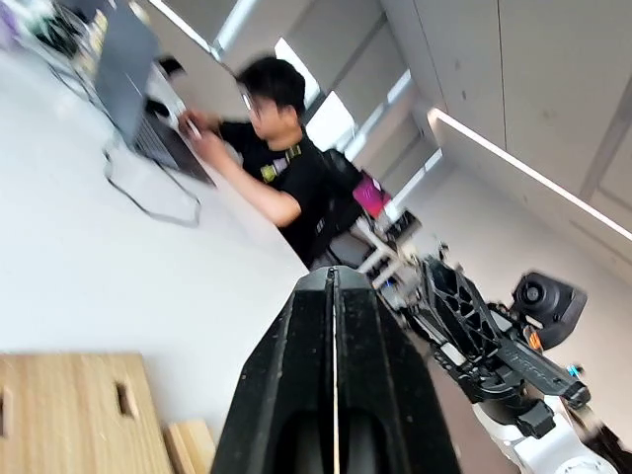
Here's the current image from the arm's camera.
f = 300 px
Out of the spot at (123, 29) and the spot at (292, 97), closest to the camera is the spot at (123, 29).
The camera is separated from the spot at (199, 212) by 70.8cm.
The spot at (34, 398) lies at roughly 22.0cm from the camera.
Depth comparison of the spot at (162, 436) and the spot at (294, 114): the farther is the spot at (294, 114).
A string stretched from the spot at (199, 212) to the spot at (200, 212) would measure 0.4cm.
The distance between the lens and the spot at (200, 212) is 71.2cm.
